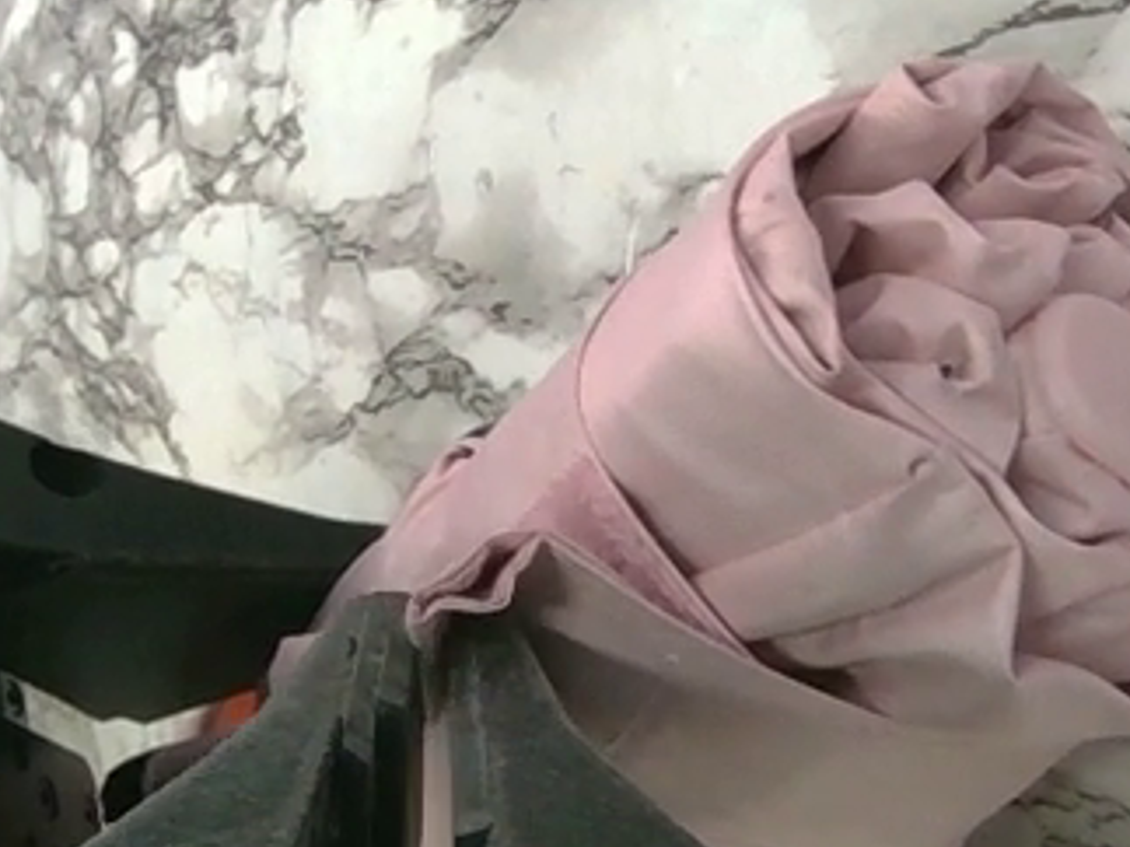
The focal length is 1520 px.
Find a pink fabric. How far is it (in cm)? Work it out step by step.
Position in the image: (879, 526)
Opposite edges: (638, 274), (1100, 737)
Apparent span = √((1100 − 638)² + (737 − 274)²) = 654 px
Actual span ≈ 5.6 cm
Distance = focal length × actual span ÷ apparent span = 1520 × 5.6 ÷ 654 = 13.0 cm
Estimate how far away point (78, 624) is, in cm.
18.8
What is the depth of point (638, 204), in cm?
21.6
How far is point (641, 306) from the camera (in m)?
0.134
